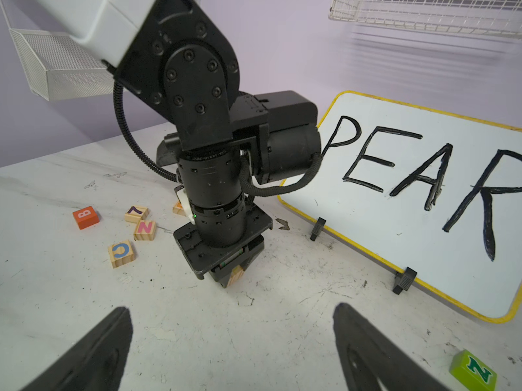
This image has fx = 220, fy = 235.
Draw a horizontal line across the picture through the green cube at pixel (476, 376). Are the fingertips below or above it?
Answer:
above
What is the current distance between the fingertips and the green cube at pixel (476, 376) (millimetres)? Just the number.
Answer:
338
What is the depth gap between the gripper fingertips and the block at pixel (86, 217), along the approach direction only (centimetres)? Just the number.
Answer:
24.2
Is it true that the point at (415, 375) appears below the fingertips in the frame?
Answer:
yes
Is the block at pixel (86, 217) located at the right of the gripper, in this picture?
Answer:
no
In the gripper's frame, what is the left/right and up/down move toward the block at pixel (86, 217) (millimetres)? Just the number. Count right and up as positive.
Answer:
[-239, -109]
